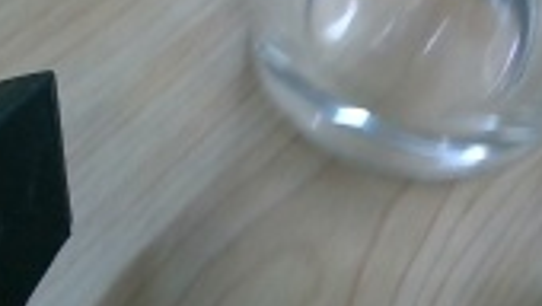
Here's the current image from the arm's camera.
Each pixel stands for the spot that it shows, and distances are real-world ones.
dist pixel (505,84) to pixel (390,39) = 2.3 centimeters
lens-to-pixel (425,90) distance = 12.6 centimeters
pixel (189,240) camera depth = 11.8 centimeters
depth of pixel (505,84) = 12.7 centimeters
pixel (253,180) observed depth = 12.3 centimeters
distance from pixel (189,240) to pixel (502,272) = 5.2 centimeters
